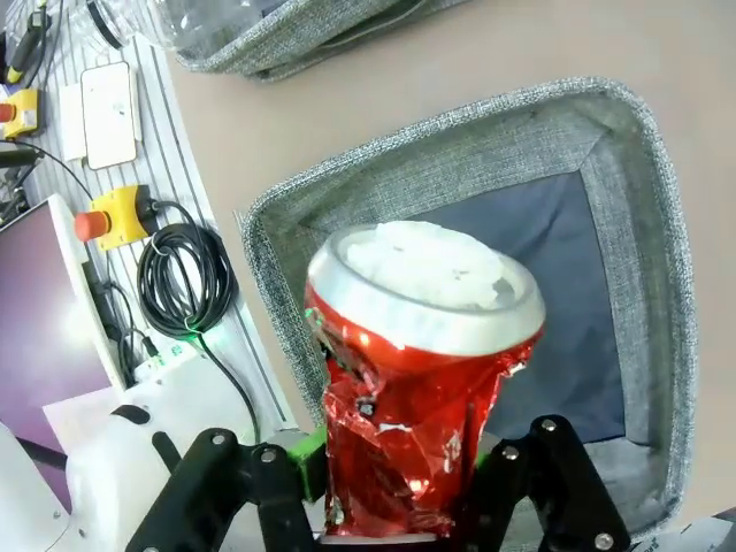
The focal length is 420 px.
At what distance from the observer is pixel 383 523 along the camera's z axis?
0.092 m

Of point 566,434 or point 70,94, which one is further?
point 70,94

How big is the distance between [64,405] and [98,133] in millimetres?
459

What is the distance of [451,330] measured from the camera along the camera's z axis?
0.092 meters

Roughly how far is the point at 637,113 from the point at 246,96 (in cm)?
26.7

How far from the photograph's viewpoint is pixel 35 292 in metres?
0.529

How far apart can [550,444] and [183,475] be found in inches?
3.86

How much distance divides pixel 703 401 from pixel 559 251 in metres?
0.184

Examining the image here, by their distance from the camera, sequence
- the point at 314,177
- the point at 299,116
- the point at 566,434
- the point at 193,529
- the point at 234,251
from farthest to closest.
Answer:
the point at 234,251 → the point at 299,116 → the point at 314,177 → the point at 566,434 → the point at 193,529

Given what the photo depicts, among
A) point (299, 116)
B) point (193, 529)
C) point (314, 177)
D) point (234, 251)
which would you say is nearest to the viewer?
point (193, 529)

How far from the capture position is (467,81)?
243 millimetres

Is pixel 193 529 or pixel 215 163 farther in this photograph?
pixel 215 163

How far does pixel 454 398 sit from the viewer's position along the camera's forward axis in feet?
0.309

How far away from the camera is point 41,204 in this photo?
0.508 meters

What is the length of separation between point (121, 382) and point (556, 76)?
2.229ft

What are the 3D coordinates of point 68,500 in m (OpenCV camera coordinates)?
(-0.283, 0.205, 0.279)

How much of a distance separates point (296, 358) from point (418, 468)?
15.3 cm

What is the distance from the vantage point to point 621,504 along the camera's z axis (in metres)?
0.231

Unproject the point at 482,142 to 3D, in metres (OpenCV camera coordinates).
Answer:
(0.069, -0.086, 0.236)

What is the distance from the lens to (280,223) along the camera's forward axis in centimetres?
24.5

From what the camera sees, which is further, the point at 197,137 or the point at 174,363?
the point at 174,363

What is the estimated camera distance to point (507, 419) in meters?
0.290

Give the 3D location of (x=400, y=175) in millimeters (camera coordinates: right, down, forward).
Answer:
(21, -69, 258)
